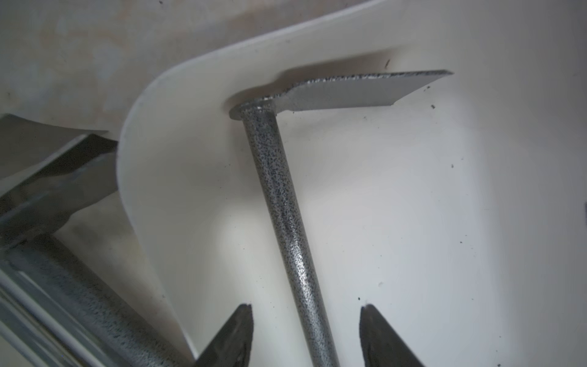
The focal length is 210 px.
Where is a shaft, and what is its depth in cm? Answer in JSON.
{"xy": [260, 121], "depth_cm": 13.1}
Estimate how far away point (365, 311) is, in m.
0.086
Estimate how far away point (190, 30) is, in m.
0.158
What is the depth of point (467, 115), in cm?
17.8
